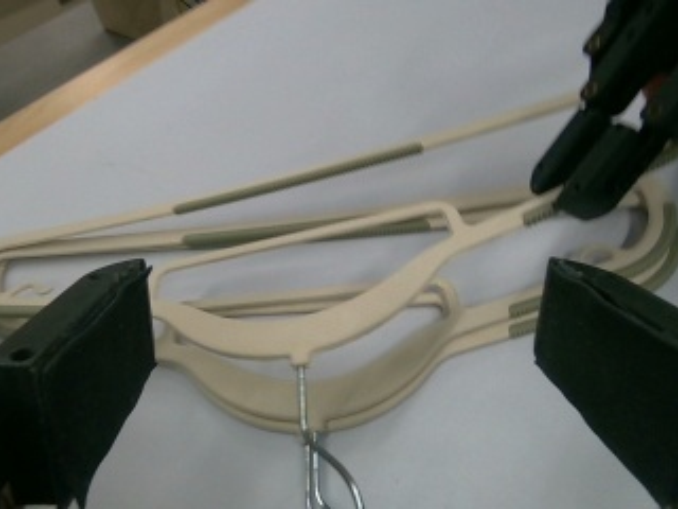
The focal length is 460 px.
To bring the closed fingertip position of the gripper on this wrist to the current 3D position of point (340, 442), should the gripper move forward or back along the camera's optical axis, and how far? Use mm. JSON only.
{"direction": "forward", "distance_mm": 95}

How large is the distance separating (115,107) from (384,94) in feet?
0.771

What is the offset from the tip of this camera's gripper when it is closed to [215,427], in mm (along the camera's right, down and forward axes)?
(-58, 75, 100)

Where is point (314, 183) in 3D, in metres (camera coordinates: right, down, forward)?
(-0.017, -0.048, 0.315)

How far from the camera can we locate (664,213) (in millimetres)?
271

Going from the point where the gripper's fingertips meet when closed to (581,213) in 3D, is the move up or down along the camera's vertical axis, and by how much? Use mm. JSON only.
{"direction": "up", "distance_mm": 25}

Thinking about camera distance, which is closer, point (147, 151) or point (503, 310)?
point (503, 310)

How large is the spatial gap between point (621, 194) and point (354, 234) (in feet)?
0.447

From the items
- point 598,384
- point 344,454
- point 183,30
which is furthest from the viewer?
point 183,30

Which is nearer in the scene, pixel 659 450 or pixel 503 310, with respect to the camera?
pixel 659 450

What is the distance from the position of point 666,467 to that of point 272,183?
0.267 meters

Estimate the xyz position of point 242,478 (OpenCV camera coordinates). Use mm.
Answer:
(-43, 99, 200)

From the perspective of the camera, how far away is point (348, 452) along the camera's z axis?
0.205 meters

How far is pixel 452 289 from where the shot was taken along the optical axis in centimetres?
25.4

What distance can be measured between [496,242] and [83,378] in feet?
0.807

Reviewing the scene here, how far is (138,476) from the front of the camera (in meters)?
0.201

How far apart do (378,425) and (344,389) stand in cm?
2.3

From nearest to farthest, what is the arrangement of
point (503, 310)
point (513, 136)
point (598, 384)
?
point (598, 384) < point (503, 310) < point (513, 136)

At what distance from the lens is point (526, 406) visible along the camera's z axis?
0.216 metres

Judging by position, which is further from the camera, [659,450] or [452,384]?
[452,384]

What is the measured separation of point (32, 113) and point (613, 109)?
1.590 feet

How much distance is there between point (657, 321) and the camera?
75 mm

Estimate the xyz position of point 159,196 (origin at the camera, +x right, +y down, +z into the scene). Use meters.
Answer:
(-0.128, -0.042, 0.317)

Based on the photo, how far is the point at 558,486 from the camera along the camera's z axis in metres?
0.195

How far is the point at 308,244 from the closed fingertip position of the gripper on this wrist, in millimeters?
169

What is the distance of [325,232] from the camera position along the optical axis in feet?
0.913

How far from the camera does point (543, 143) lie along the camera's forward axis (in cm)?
32.5
